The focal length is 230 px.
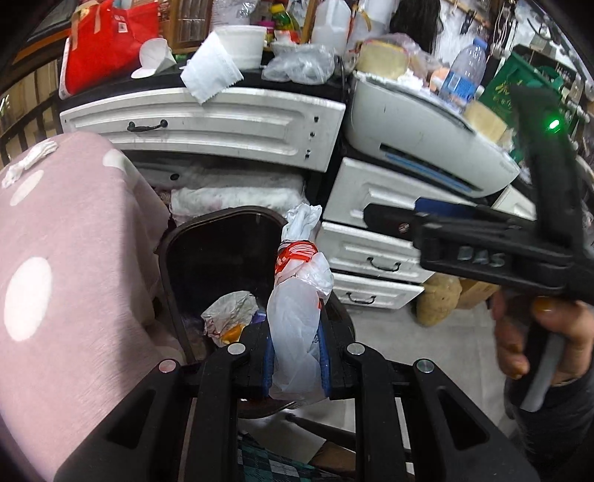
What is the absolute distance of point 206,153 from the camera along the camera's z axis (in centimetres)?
41.8

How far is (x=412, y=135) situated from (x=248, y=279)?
441 mm

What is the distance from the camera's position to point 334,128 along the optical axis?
362 millimetres

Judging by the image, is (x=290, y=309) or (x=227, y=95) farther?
(x=227, y=95)

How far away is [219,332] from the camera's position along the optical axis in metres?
0.418

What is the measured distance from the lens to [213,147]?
15.95 inches

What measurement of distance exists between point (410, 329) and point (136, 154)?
1.255 meters

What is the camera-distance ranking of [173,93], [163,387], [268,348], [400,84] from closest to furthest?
[163,387] → [268,348] → [400,84] → [173,93]

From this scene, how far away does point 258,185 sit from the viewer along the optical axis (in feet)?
1.683

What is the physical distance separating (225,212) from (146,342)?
0.963 ft

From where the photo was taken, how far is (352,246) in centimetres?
59.9

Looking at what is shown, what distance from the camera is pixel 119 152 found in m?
0.173

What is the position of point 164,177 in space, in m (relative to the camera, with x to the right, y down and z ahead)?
(-0.390, -0.208, 0.563)

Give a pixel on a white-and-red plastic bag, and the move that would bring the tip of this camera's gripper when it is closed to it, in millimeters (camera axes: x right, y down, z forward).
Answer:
(297, 315), offset (0, -6, -33)

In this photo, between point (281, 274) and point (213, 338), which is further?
point (213, 338)

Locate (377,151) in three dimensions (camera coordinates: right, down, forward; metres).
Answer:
(0.153, -0.188, 0.393)

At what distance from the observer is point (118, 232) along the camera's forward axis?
11.4 centimetres

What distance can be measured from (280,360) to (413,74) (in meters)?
0.486
